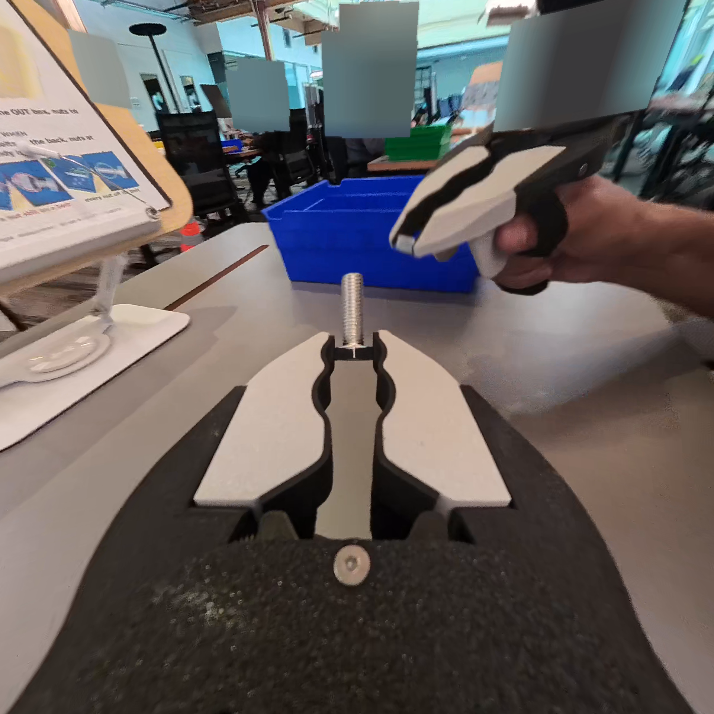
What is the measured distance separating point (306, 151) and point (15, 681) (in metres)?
4.178

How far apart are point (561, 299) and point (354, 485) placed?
1.071ft

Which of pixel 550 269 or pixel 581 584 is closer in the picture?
pixel 581 584

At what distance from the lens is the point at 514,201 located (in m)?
0.154

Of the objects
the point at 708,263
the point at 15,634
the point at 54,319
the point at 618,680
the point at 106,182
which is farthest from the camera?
the point at 54,319

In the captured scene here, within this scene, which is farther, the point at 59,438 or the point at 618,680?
the point at 59,438

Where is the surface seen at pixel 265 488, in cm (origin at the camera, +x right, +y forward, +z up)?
(-2.0, 6.5, -2.8)

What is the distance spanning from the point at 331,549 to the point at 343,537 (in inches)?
5.64

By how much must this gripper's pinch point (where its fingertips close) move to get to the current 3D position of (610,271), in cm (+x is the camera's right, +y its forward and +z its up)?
(20.6, 9.9, 6.0)

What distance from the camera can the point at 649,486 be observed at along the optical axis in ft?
0.597

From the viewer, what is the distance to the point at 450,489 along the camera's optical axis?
65 mm

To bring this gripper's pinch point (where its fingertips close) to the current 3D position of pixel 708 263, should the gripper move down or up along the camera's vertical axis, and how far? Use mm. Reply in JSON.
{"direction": "up", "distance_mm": 60}

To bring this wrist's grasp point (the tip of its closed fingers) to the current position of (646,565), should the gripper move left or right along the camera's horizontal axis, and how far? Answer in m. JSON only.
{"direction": "right", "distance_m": 0.149}

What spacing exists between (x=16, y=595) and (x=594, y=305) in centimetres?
52.3

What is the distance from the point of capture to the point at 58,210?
0.823 feet

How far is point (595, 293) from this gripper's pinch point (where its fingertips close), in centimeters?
36.4

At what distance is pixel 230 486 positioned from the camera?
0.065m

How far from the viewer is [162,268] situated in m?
0.555

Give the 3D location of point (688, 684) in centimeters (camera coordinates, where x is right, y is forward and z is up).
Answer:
(13.4, 12.1, -13.3)

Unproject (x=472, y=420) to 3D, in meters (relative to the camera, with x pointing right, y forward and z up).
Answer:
(0.032, 0.082, -0.017)

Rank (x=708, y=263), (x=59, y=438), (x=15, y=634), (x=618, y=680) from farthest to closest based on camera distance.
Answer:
(x=59, y=438)
(x=708, y=263)
(x=15, y=634)
(x=618, y=680)

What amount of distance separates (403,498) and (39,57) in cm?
46.2

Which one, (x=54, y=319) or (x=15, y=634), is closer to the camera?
(x=15, y=634)

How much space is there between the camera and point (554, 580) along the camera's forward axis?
5.1cm

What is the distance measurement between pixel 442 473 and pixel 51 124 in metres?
0.415

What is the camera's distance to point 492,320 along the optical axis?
0.333 m

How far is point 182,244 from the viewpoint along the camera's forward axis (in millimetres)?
1687
